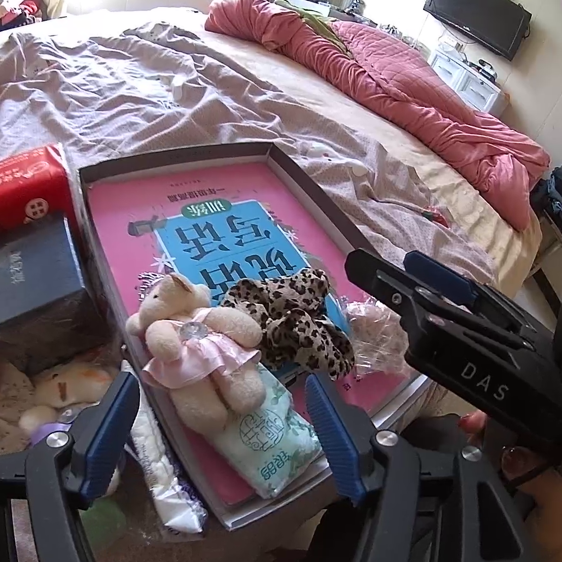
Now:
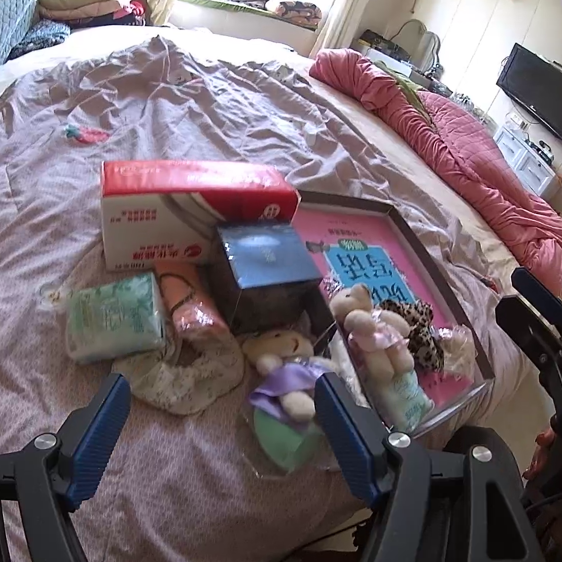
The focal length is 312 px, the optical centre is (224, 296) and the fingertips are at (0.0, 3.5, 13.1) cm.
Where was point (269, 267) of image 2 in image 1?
[14, 293]
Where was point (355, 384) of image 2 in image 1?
[147, 445]
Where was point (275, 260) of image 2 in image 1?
[24, 281]
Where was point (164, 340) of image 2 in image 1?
out of view
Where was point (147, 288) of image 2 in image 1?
out of view
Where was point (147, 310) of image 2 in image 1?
out of view
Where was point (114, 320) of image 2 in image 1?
out of view
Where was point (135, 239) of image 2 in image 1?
out of view
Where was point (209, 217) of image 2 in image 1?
out of view
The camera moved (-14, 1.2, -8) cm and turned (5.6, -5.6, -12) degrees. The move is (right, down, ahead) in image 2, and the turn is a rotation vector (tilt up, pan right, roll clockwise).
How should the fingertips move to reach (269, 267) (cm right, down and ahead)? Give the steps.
Match in image 1: (14, 293)
Lens distortion: too large to triangulate
Depth by eye: about 24.1 cm
Right of the camera = (x - centre x) * depth / focal length = (269 - 224) * 24.1 / 312 = 3.5 cm
Down from the camera = (y - centre y) * depth / focal length = (267 - 296) * 24.1 / 312 = -2.2 cm
From the fingertips = (right, down, depth) - fingertips = (3.5, -2.2, 24.1) - (0.0, 3.5, 13.1) = (3.5, -5.7, 11.0) cm
Between the fingers? no
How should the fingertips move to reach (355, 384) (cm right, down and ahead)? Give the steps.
Match in image 1: (147, 445)
Lens distortion: too large to triangulate
Depth by eye: about 21.4 cm
Right of the camera: about 9.8 cm
Down from the camera: about 6.7 cm
From the fingertips = (right, down, depth) - fingertips = (9.8, 6.7, 21.4) - (0.0, 3.5, 13.1) = (9.8, 3.2, 8.3) cm
Between the fingers? no
